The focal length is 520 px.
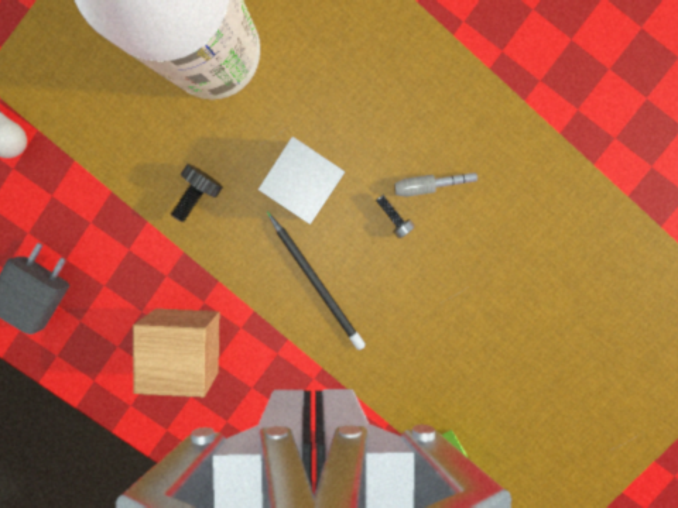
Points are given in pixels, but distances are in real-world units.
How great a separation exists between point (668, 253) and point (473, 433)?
19.1 cm

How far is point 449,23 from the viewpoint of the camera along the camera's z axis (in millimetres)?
356

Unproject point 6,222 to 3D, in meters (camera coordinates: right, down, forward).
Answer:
(-0.241, -0.023, 0.365)

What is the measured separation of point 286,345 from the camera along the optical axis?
1.257 ft

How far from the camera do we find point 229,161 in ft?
1.193

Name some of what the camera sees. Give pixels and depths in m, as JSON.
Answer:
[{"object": "block", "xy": [301, 179], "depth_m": 0.328}, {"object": "plug", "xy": [430, 184], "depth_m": 0.357}, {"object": "bolt", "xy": [396, 218], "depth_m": 0.361}, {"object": "cube", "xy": [175, 352], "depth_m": 0.333}, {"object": "pen", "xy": [317, 284], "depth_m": 0.370}]

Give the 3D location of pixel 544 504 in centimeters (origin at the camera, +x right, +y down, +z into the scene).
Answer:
(15.7, 19.2, 40.5)

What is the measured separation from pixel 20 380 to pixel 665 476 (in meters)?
0.908

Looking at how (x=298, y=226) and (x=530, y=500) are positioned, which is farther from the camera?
(x=530, y=500)

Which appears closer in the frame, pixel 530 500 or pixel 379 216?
pixel 379 216

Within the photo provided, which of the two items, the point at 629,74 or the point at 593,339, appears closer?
the point at 629,74

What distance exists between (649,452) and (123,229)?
42.4 cm

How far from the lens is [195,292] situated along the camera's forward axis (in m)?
0.376

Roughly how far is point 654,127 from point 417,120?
16.4 cm

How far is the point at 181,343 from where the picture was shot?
333 mm

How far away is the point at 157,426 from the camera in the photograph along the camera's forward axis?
0.389 meters

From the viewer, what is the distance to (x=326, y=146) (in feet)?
1.194

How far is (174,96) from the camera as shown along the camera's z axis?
0.356 m
